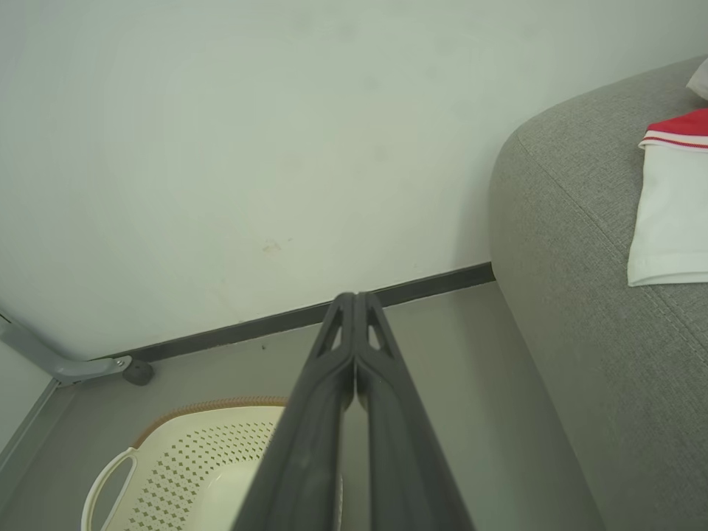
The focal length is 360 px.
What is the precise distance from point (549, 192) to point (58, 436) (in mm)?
1070

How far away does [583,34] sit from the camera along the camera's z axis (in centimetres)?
45.1

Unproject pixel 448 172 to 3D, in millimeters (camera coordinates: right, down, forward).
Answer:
(150, -145, 573)

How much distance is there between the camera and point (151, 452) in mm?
511

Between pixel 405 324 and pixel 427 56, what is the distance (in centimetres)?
44.1

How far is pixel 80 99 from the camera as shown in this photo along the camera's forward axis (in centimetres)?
52.6

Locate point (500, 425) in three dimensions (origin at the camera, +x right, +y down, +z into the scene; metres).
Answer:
(0.212, 0.231, 0.492)

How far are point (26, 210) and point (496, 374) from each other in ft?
2.764

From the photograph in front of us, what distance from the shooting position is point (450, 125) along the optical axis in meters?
0.528

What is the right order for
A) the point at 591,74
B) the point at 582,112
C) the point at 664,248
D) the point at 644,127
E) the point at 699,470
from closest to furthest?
the point at 699,470
the point at 664,248
the point at 644,127
the point at 582,112
the point at 591,74

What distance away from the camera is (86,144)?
1.857ft

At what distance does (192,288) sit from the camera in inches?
29.06

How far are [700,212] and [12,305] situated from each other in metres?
1.117

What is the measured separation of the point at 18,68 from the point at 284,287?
0.498 m

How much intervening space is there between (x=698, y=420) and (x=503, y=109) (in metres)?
0.455

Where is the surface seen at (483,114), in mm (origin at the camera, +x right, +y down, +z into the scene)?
(184, -214, 517)

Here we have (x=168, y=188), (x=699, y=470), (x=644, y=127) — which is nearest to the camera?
(x=699, y=470)

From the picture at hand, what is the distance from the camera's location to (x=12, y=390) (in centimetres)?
75.0

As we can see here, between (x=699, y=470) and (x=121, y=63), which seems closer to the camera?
(x=699, y=470)

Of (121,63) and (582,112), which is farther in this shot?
(121,63)

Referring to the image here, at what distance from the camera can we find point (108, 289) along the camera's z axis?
2.438ft

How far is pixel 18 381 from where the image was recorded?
76.5cm
